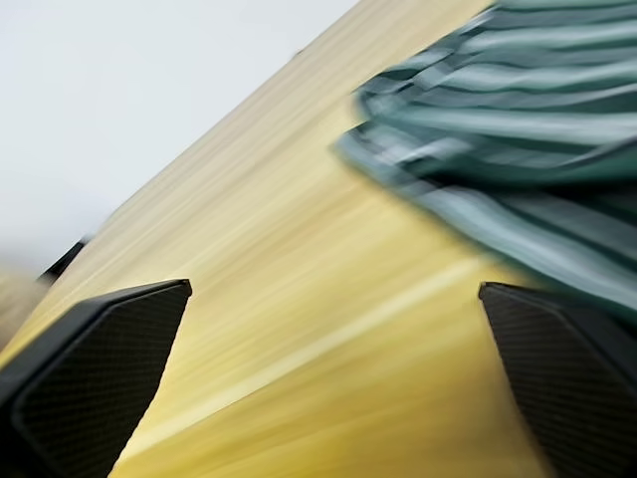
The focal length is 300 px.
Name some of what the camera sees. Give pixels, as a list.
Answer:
- shirt (517, 109)

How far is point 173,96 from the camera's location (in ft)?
2.098

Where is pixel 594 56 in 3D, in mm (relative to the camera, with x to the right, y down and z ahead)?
(147, -110, 159)

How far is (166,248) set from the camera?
0.360m

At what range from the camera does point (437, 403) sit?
10.6 centimetres

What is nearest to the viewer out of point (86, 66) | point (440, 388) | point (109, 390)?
point (109, 390)

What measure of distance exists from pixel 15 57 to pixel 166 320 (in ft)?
2.578

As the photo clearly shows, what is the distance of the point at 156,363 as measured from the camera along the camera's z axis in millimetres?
80

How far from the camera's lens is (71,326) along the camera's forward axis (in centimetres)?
5.7

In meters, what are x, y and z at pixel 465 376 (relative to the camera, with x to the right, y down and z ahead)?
(0.050, 0.041, 0.106)

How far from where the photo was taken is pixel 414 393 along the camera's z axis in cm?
11.2

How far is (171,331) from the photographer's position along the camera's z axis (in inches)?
3.47

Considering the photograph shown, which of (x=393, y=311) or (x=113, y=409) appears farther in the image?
(x=393, y=311)

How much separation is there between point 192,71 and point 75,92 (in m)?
0.234

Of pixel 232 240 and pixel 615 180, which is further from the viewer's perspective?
pixel 232 240

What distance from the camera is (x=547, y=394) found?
67 millimetres

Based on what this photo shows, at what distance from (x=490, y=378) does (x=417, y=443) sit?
0.033 m

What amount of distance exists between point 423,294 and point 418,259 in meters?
0.019
